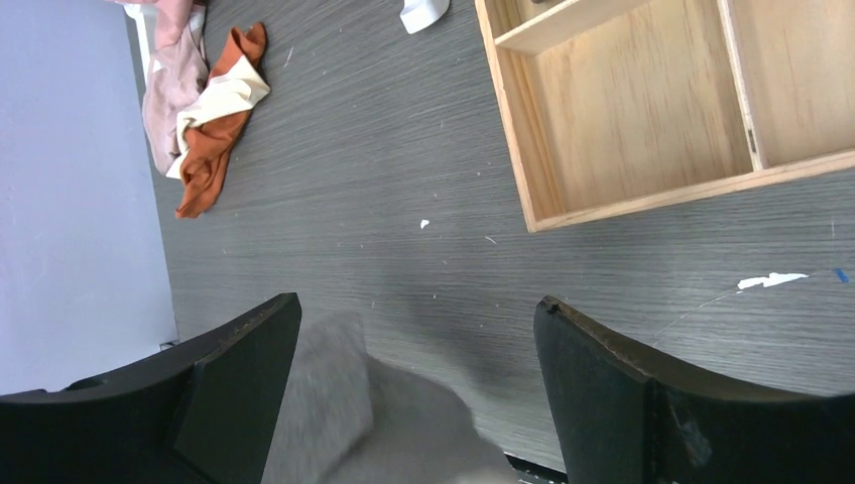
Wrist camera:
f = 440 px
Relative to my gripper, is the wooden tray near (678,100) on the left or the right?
I'm going with right.
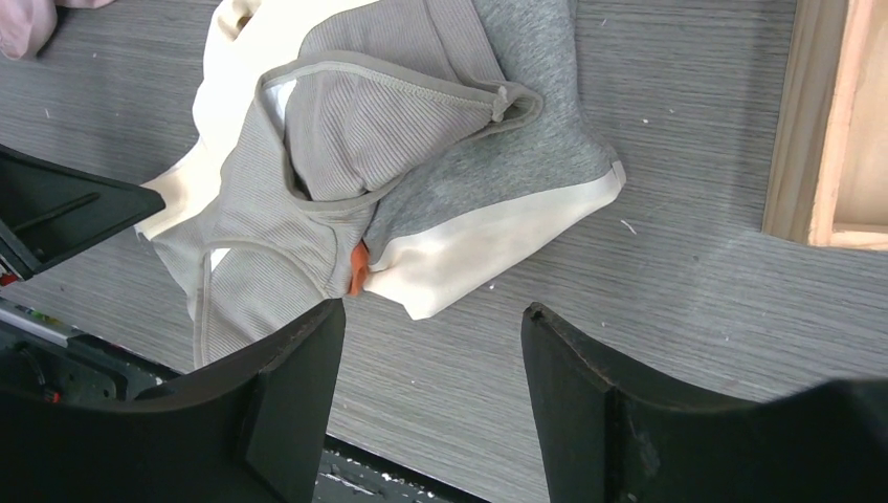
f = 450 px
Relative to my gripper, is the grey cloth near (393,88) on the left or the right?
I'm going with left.
